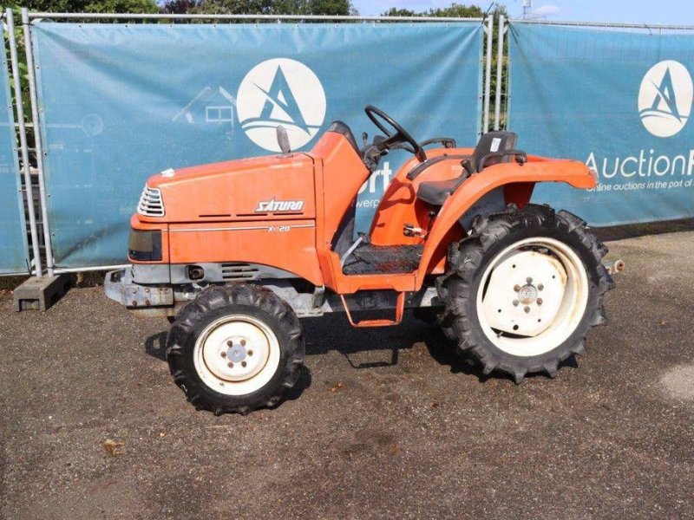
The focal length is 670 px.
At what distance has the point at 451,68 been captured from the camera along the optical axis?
21.0 ft

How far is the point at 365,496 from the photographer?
9.85ft

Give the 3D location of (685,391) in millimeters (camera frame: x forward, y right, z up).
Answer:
(4031, 2027, -786)

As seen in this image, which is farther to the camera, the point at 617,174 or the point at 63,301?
the point at 617,174

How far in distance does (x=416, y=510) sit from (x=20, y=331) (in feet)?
12.0

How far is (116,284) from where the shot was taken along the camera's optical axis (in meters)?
3.89

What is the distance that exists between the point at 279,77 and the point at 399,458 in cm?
387

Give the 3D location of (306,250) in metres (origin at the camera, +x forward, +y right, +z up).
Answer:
(3.91, -0.23, 0.06)

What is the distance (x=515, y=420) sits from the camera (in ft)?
12.0

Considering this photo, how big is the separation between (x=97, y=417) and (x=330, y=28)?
395 centimetres

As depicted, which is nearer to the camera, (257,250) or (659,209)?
(257,250)

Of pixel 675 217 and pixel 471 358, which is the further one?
pixel 675 217

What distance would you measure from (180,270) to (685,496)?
278cm

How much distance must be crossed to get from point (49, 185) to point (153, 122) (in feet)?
3.40

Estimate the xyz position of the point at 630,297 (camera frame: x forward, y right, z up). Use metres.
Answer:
(5.84, 2.46, -0.33)

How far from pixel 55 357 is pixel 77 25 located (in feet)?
9.11

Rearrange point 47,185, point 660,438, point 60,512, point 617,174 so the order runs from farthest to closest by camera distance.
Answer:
point 617,174 → point 47,185 → point 660,438 → point 60,512

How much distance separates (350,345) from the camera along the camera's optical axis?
4.82 meters

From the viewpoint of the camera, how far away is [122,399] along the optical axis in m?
4.00

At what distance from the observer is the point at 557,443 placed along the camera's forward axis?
3.43 metres

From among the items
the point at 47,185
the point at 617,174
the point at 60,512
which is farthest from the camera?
the point at 617,174

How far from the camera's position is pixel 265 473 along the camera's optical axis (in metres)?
3.19

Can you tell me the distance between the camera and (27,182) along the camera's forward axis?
5.62 metres
